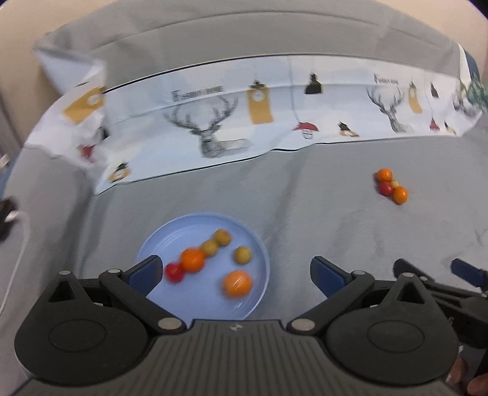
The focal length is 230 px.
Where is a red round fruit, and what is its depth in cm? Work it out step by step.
Location: (175, 274)
Edge pixels: (167, 264), (181, 281)
Apparent size = sqrt((181 - 167)^2 + (281 - 264)^2) = 22 px
Real size ≈ 3.0 cm
Depth = focal length * real size / apparent size = 230 * 3.0 / 22 = 31.4 cm
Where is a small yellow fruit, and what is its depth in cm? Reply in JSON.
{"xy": [243, 255], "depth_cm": 32.8}
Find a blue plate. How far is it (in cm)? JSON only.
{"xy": [197, 297], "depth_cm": 29.9}
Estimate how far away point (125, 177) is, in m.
0.482
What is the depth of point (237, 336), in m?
0.056
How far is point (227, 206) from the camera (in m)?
0.414
